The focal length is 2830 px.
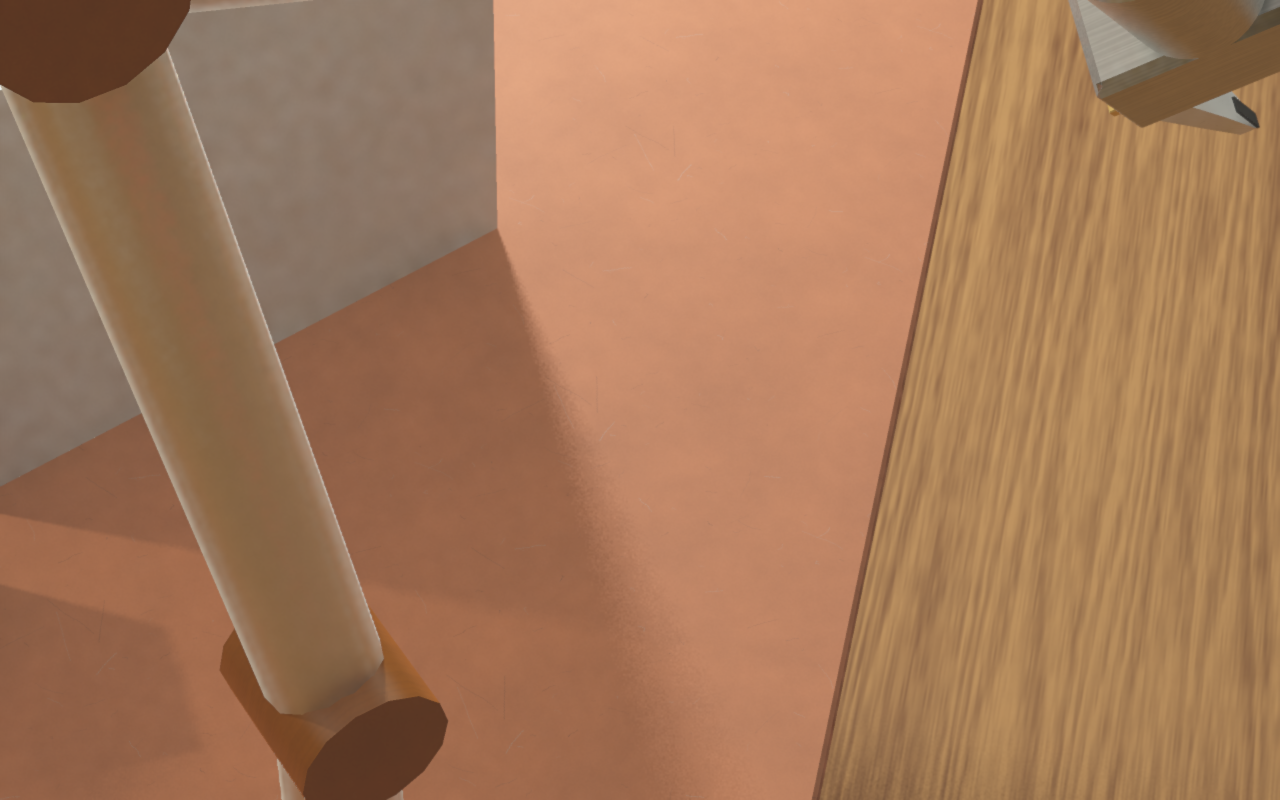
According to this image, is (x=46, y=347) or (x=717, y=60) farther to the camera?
(x=717, y=60)

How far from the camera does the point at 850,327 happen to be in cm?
136.6

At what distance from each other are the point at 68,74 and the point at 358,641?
11.74 inches

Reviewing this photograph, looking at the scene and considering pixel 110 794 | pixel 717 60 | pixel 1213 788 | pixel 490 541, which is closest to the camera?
pixel 110 794

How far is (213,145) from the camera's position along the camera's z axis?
1.238m

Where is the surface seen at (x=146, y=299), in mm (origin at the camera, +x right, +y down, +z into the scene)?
(-136, -28, 777)

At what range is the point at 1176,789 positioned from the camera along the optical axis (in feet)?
6.761

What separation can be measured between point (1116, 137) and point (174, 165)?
1.879 meters

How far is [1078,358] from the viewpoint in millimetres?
2350

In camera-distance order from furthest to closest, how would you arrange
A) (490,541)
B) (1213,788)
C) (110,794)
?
(1213,788), (490,541), (110,794)

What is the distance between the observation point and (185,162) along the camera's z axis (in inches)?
29.58

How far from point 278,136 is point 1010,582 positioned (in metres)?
1.061

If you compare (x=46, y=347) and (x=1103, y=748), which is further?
(x=1103, y=748)

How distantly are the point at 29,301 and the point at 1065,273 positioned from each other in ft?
4.433

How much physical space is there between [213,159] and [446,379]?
0.165 metres

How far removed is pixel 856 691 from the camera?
2.113 meters

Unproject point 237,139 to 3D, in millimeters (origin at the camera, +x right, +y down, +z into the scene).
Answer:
(-177, -115, 1245)

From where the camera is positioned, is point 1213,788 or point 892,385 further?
point 1213,788

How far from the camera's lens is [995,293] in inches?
94.46

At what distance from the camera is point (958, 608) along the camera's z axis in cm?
216.9

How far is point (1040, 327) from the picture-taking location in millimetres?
2374

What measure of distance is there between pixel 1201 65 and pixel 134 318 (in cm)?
39.9

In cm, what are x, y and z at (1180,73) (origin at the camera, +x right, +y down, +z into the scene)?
(18.8, -11.4, 98.4)
